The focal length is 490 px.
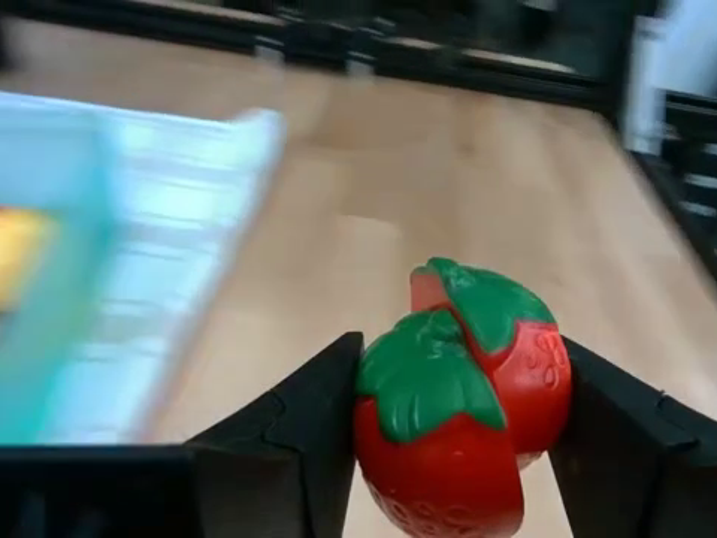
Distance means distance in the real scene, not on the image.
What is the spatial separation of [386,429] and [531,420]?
0.075ft

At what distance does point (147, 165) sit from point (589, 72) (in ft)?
1.706

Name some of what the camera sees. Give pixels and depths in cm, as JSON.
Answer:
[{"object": "red strawberry", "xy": [465, 404], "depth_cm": 7.1}]

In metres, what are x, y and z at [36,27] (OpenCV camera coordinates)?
(-0.362, -0.273, 0.586)

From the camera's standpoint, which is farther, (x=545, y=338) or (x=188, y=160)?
(x=188, y=160)

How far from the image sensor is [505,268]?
0.326m

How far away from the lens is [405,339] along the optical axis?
8.3 cm

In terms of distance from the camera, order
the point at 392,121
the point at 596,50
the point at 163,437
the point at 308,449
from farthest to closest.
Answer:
the point at 596,50
the point at 392,121
the point at 163,437
the point at 308,449

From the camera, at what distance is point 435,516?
7.2cm

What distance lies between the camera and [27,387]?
223 millimetres

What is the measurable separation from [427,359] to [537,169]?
1.356 feet

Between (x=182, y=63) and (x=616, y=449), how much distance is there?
0.595 metres

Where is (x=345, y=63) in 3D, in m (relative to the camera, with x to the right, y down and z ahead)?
(-0.014, -0.246, 0.586)

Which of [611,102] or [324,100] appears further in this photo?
[611,102]

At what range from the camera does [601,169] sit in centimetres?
45.8

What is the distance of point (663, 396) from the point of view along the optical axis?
0.069 meters

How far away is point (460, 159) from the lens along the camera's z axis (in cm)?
44.4

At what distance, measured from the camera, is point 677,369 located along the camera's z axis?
0.266 metres
